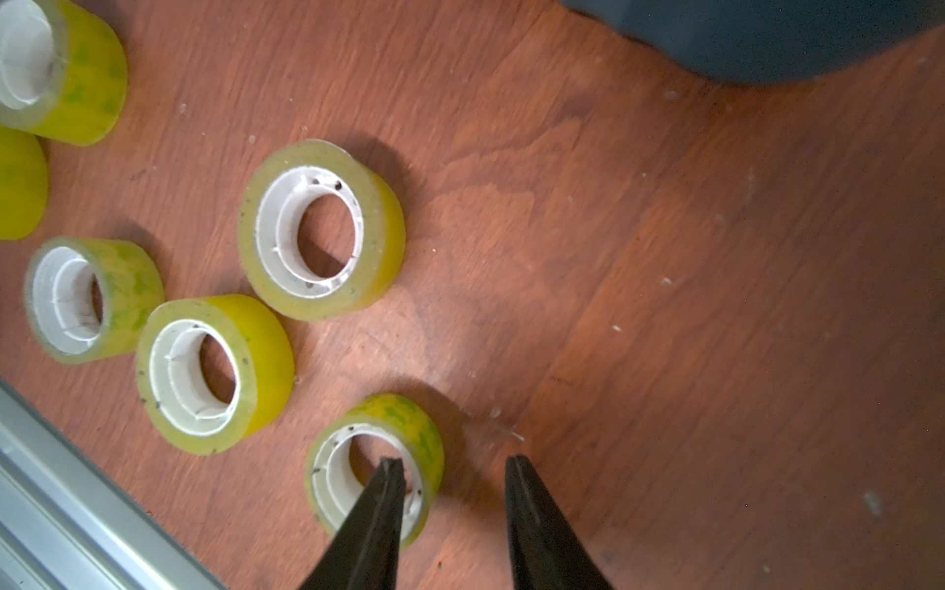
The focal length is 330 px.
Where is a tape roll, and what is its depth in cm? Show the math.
Location: (310, 170)
Endpoints: (295, 144), (343, 312)
Size in pixels = sqrt((343 - 295)**2 + (312 - 144)**2) = 175 px
Actual size ~ 4.7 cm
Distance from the camera = focal length * actual size / size in pixels = 330 * 4.7 / 175 = 8.9 cm
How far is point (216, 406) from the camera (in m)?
0.115
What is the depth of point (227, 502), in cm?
12.7
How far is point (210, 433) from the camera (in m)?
0.106
